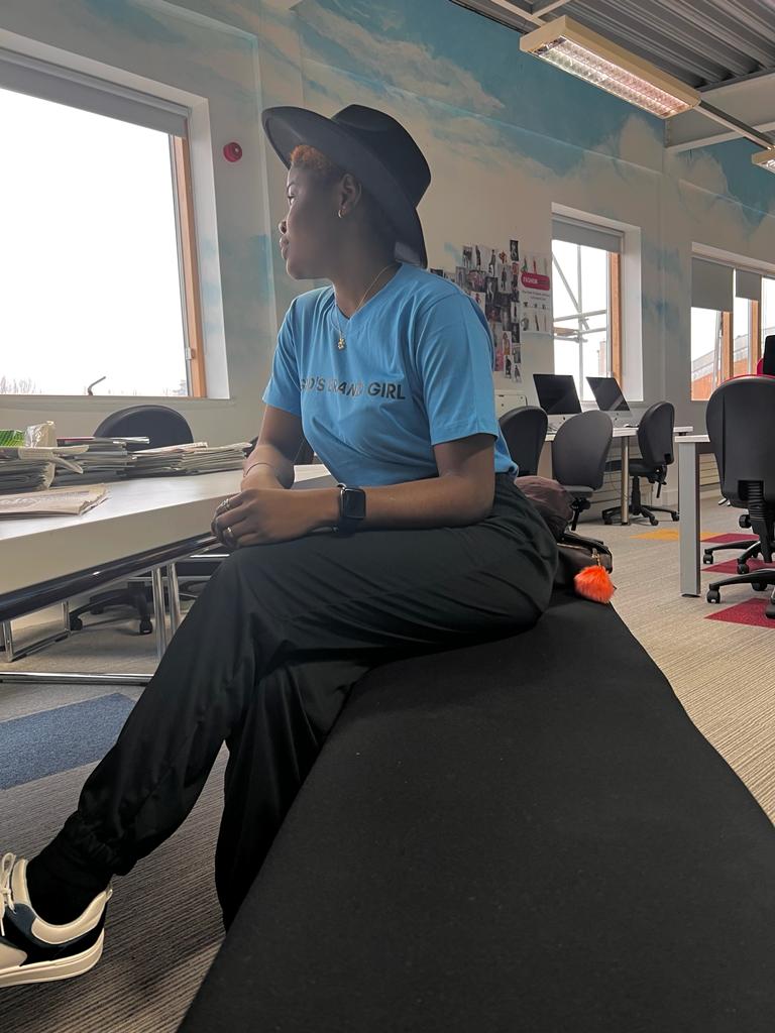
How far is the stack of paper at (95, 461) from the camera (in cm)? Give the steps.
Opposite edges: (58, 456), (150, 449)
Real size ≈ 15.4 cm
Apparent size = √((150 − 58)² + (456 − 449)²) = 92 px
Focal length ≈ 750 px
Depth = focal length × real size / apparent size = 750 × 15.4 / 92 = 125.5 cm
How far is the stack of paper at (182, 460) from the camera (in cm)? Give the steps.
Opposite edges: (130, 463), (248, 456)
Real size ≈ 22.2 cm
Apparent size = √((248 − 130)² + (463 − 456)²) = 118 px
Depth = focal length × real size / apparent size = 750 × 22.2 / 118 = 141.1 cm
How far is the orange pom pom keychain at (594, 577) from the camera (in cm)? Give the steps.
Opposite edges: (582, 568), (609, 603)
Real size ≈ 8.1 cm
Apparent size = √((609 − 582)² + (603 − 568)²) = 44 px
Depth = focal length × real size / apparent size = 750 × 8.1 / 44 = 138.1 cm
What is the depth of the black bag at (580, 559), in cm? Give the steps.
Opposite edges: (570, 530), (570, 588)
Real size ≈ 11.6 cm
Apparent size = 588 − 530 = 58 px
Depth = focal length × real size / apparent size = 750 × 11.6 / 58 = 150.0 cm
